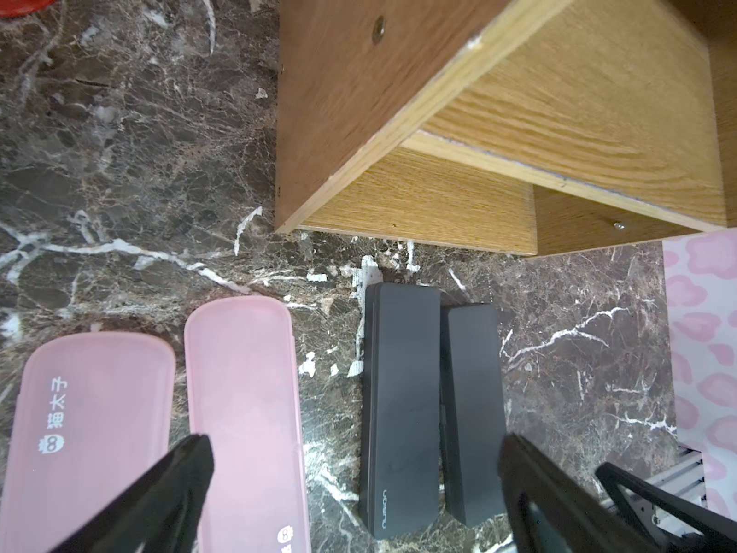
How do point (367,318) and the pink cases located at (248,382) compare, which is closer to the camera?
the pink cases located at (248,382)
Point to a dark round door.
no dark round door visible
